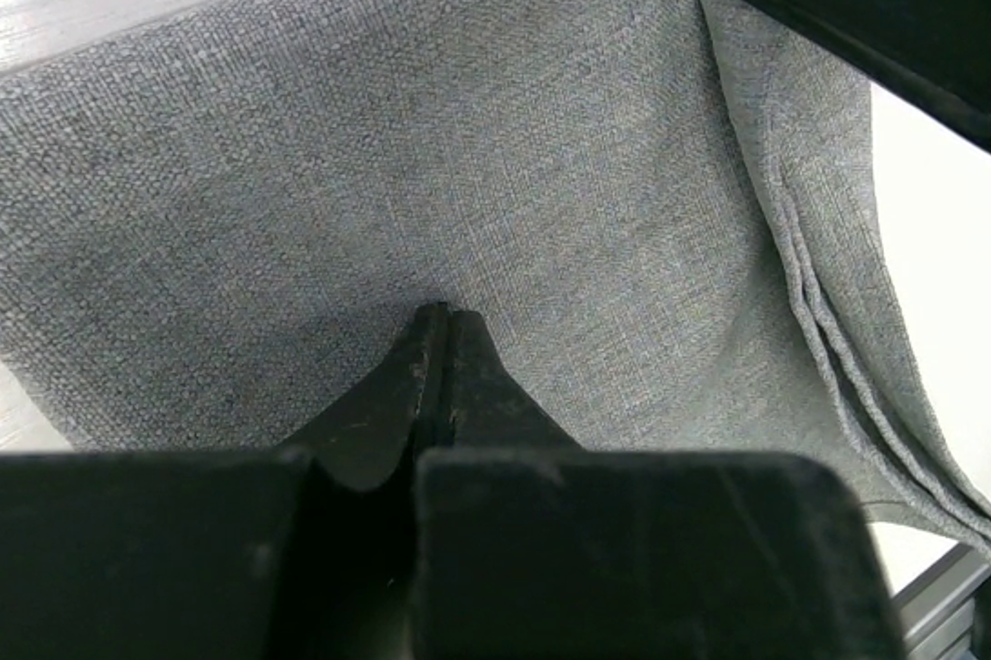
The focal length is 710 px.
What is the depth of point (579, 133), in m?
0.15
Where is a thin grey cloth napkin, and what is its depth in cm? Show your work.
Pixel: (491, 110)
Edge pixels: (34, 394), (870, 187)
Span in the image = sqrt((870 - 34)^2 + (394 - 187)^2) = 861 px
Physical span: about 18.1 cm
Distance from the camera = focal length * physical span / span in the image = 710 * 18.1 / 861 = 14.9 cm
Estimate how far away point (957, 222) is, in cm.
23.3
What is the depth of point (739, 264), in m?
0.18
